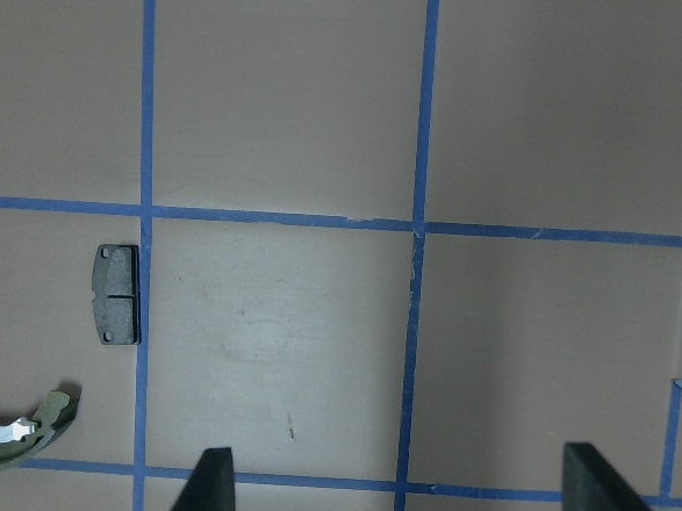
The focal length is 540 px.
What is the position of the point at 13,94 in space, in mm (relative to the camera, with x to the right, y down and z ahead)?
(-284, -139, 474)

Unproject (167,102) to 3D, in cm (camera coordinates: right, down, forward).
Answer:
(-14.9, -13.2, 47.0)

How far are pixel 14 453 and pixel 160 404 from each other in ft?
0.425

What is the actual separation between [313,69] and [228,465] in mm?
387

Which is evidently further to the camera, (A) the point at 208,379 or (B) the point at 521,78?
(A) the point at 208,379

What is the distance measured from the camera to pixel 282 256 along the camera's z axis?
0.477 metres

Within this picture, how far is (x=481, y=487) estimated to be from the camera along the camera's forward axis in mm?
488

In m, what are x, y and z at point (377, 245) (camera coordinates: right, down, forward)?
(0.032, -0.009, 0.473)

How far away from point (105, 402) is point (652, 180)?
0.524 meters

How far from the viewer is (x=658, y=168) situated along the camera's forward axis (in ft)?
1.508

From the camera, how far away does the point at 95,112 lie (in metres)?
0.472

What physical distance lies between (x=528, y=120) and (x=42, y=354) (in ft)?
1.568

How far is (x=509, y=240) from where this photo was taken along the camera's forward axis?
1.539ft

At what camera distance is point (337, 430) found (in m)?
0.488

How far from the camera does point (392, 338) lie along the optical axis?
47.9cm

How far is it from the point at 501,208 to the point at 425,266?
0.083m

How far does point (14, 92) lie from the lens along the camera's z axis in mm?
473

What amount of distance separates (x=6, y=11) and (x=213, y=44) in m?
0.180

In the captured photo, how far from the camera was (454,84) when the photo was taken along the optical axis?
460 millimetres
